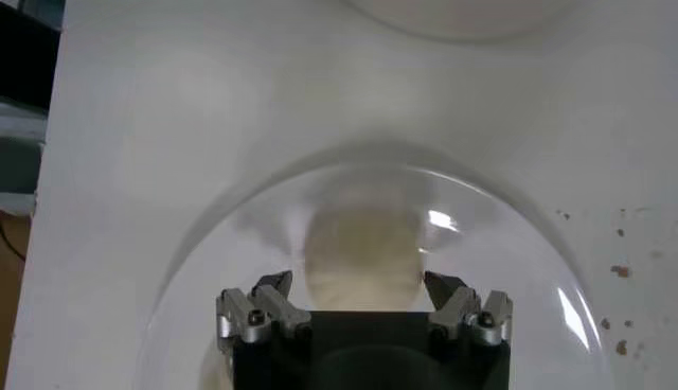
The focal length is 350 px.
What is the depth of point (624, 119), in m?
0.273
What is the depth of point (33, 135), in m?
0.750
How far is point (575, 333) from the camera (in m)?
0.249
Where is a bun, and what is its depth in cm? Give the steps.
Pixel: (360, 256)
Edge pixels: (304, 258), (422, 258)
Size in pixels = 422 − 304 = 118 px
Physical size ≈ 8.5 cm
Distance = focal length × physical size / size in pixels = 350 × 8.5 / 118 = 25.2 cm
